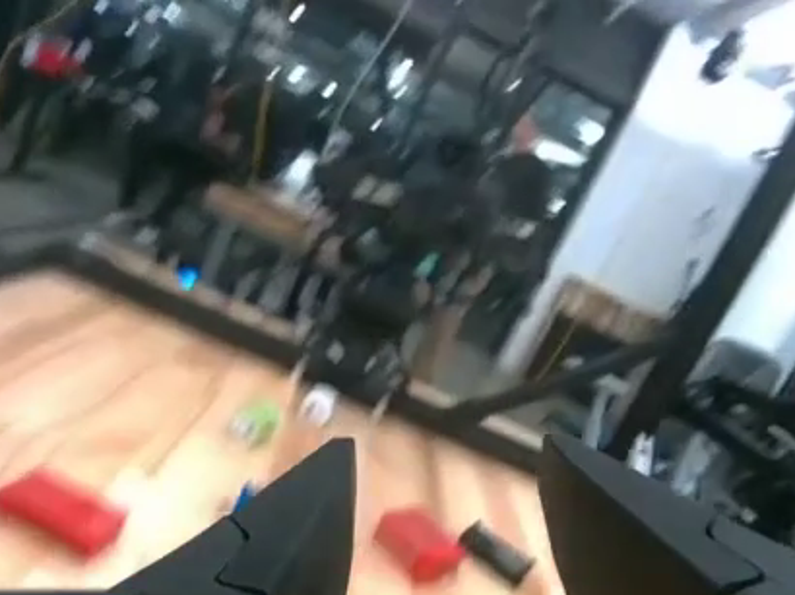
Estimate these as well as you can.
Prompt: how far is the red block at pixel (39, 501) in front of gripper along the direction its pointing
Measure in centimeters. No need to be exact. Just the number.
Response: 21

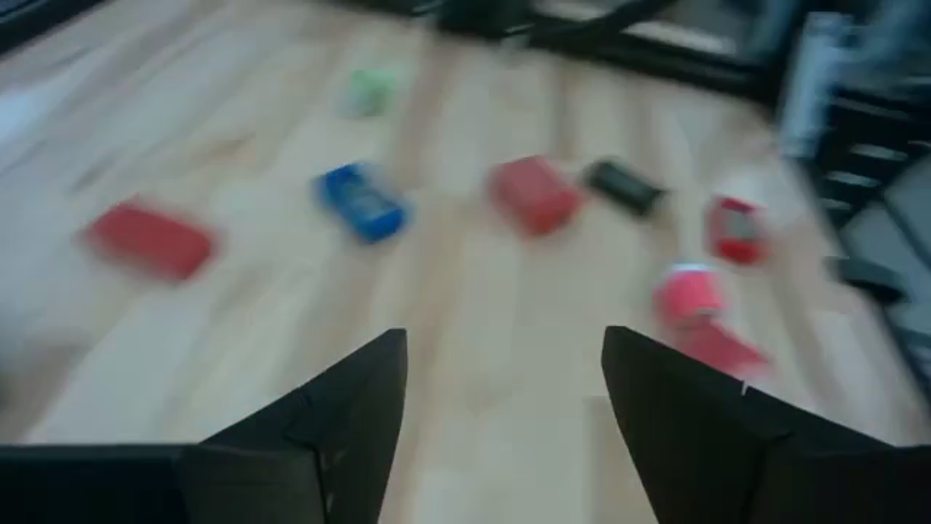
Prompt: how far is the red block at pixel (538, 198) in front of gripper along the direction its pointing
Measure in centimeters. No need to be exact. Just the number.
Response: 25

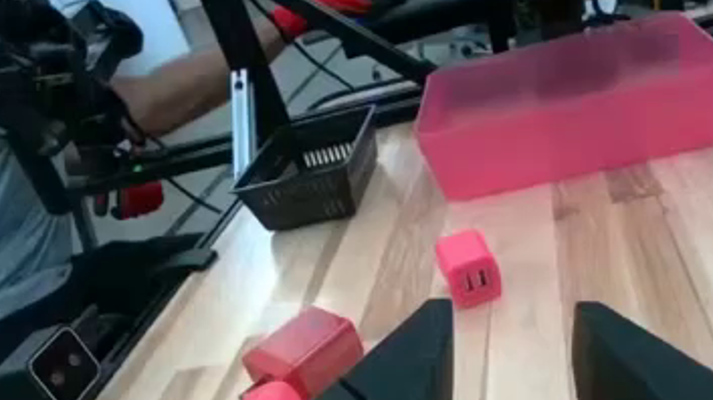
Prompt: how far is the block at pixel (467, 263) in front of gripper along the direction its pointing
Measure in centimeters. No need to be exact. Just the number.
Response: 27

